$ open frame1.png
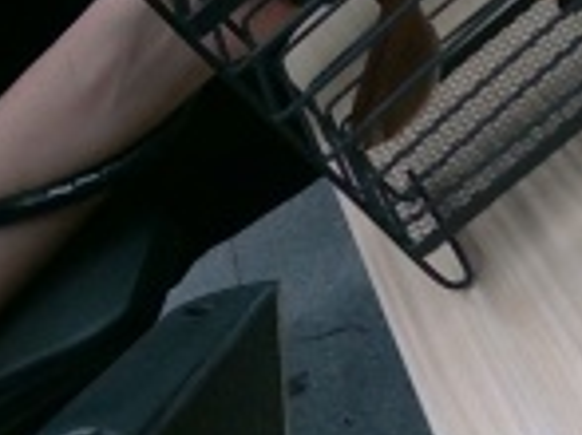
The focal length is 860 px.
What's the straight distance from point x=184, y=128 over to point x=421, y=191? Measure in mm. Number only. 146
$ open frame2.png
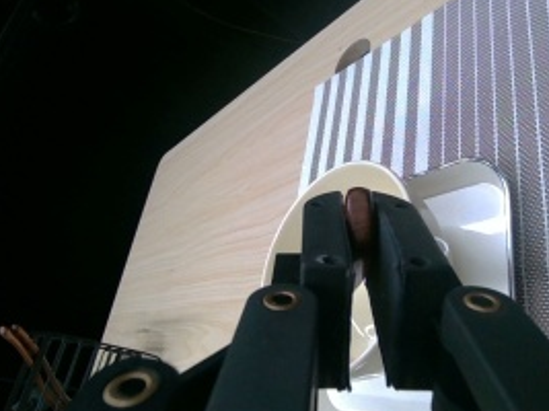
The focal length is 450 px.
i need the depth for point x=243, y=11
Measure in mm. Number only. 1530
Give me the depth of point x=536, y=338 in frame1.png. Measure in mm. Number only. 260
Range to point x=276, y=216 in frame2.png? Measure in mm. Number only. 445
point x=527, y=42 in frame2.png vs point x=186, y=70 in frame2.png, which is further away point x=186, y=70 in frame2.png
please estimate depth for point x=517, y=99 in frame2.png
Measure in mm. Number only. 258
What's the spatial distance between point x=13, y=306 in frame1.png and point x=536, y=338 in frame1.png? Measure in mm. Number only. 263
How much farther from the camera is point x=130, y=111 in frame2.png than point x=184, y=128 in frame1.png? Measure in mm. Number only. 971
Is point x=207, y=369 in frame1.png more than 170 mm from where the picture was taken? no
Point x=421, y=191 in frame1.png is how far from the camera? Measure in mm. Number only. 327
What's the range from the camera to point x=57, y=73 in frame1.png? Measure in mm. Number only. 409
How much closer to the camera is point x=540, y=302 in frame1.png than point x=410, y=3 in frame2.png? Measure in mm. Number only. 119
